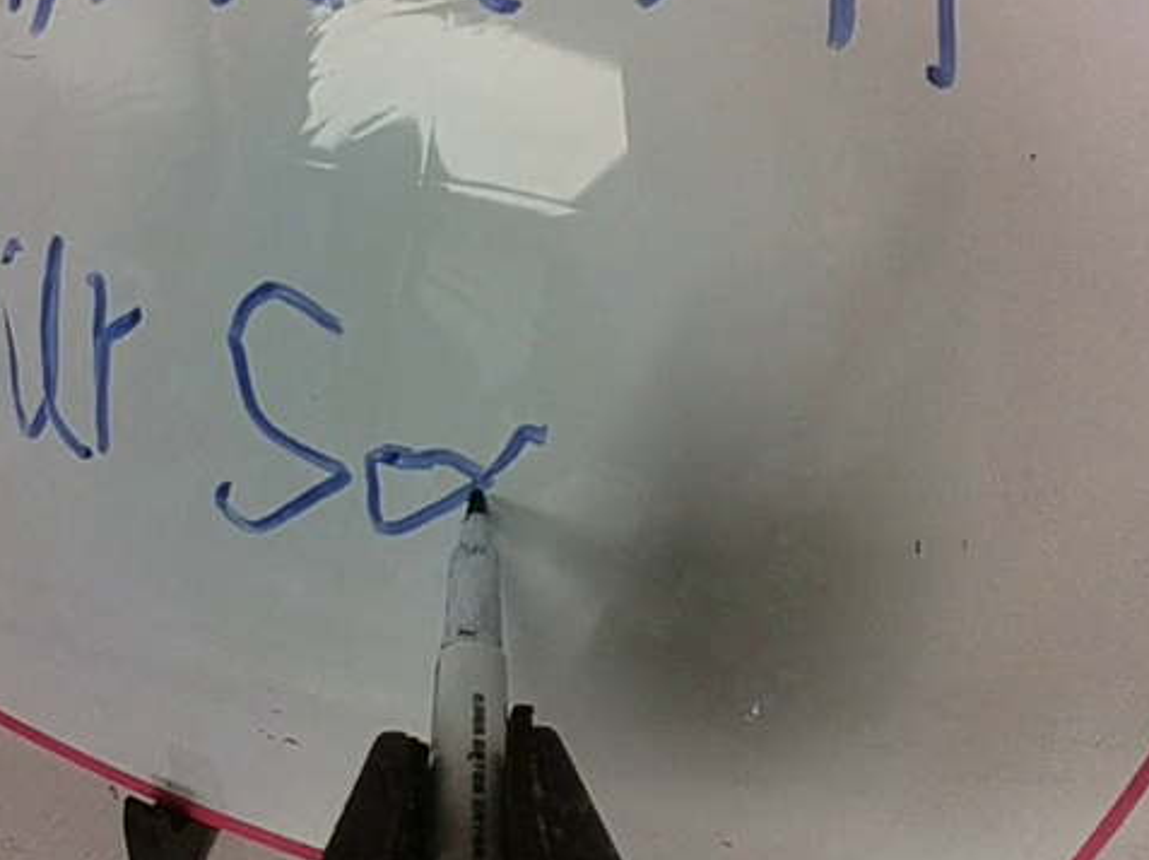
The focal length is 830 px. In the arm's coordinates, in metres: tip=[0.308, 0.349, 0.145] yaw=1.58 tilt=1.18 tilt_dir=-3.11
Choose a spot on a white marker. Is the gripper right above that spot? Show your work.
White marker: pixel (470, 637)
Spot straight below the gripper: (478, 764)
Gap right in the picture ≈ -0.001 m
Gap up in the picture ≈ 0.019 m
Picture right, in the arm's axes = (cos(yaw), sin(yaw)) = (cos(1.58), sin(1.58)) = (-0.009, 1.000)
Picture up, in the arm's axes = (-sin(yaw), cos(yaw)) = (-1.000, -0.009)
Move = gap right × picture right + gap up × picture up = -0.001 × (-0.009, 1.000) + 0.019 × (-1.000, -0.009) = (-0.019, -0.001) m
Goal = tip + move = (0.308, 0.349) + (-0.019, -0.001) = (0.289, 0.348) m
Length of the move = √((-0.019)² + (-0.001)²) = 0.019 m
Lined up (within 0.02 m)? 0.019 < 0.02, so yes
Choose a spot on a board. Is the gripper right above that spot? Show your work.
Board: pixel (793, 372)
Spot straight below the gripper: (478, 764)
Gap right in the picture ≈ 0.049 m
Gap up in the picture ≈ 0.053 m
Picture right, in the arm's axes = (cos(yaw), sin(yaw)) = (cos(1.58), sin(1.58)) = (-0.009, 1.000)
Picture up, in the arm's axes = (-sin(yaw), cos(yaw)) = (-1.000, -0.009)
Move = gap right × picture right + gap up × picture up = 0.049 × (-0.009, 1.000) + 0.053 × (-1.000, -0.009) = (-0.053, 0.049) m
Goal = tip + move = (0.308, 0.349) + (-0.053, 0.049) = (0.255, 0.398) m
Length of the move = √((-0.053)² + 0.049²) = 0.072 m
Lined up (within 0.02 m)? 0.072 ≥ 0.02, so no
